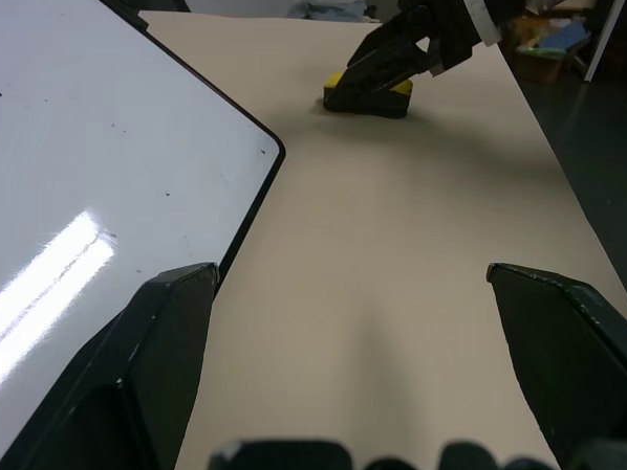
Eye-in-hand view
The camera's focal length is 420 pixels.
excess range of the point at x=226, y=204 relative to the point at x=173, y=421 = 13 centimeters
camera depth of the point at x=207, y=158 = 21 centimeters
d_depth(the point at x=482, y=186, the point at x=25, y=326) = 14 centimeters
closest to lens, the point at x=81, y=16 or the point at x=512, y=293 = The point at x=512, y=293
